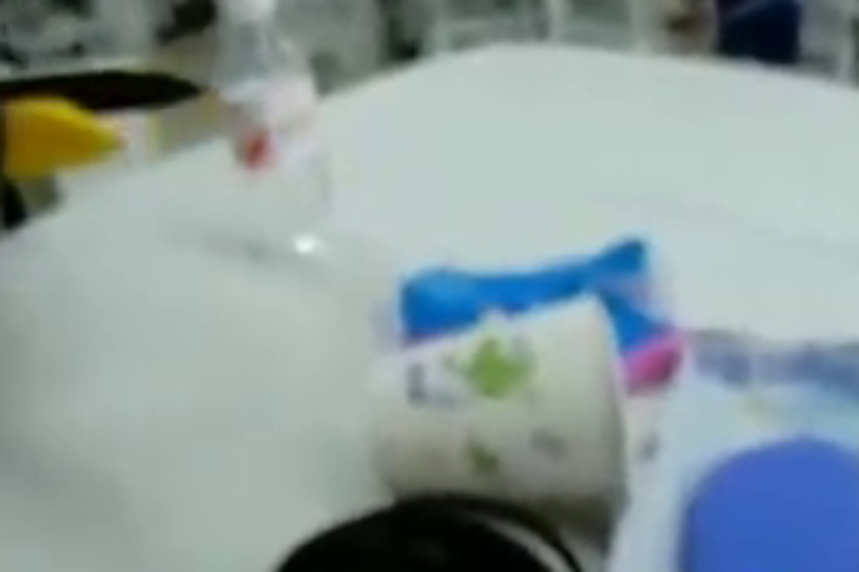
> The white paper cup less wide than 50 mm? Write 1 for yes and 0 for no.
0
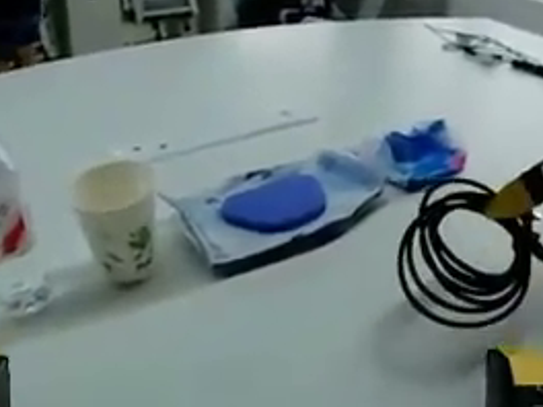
> The cup less wide than 100 mm? Write 1 for yes and 0 for no.
1
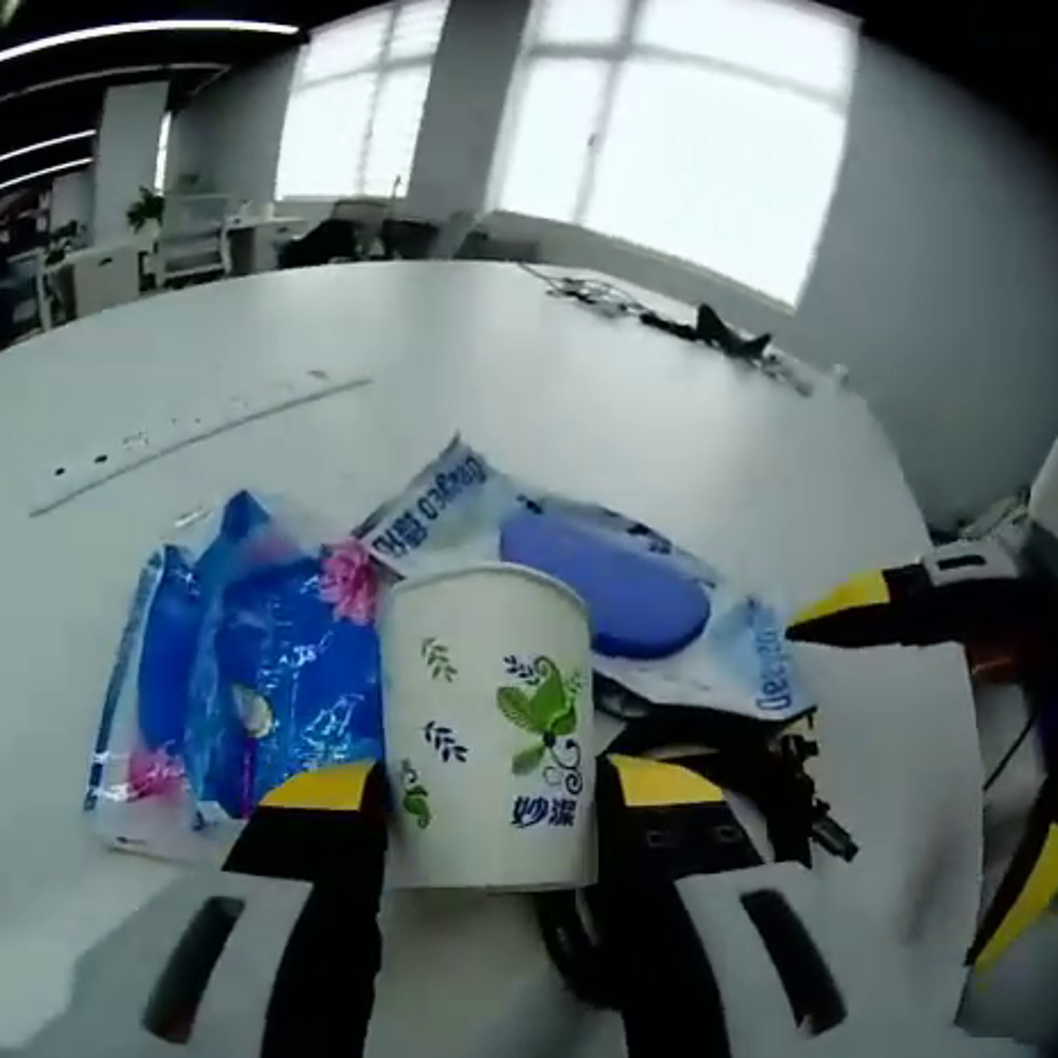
> The paper cup less wide than 30 mm? Write 1 for yes and 0 for no.
0
